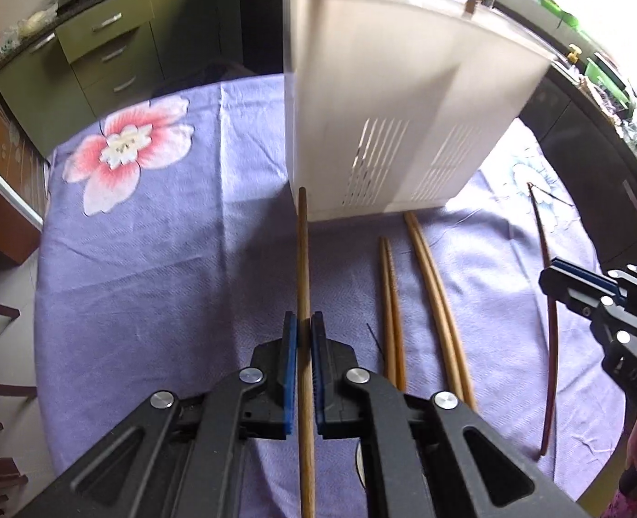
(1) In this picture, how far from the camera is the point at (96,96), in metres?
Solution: 1.00 m
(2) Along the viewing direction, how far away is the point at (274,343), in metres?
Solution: 0.10 m
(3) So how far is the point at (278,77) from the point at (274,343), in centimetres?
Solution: 31 cm
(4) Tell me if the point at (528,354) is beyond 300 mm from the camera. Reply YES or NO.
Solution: NO
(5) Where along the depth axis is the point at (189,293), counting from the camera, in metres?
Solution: 0.18 m
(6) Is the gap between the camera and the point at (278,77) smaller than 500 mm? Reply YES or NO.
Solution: YES
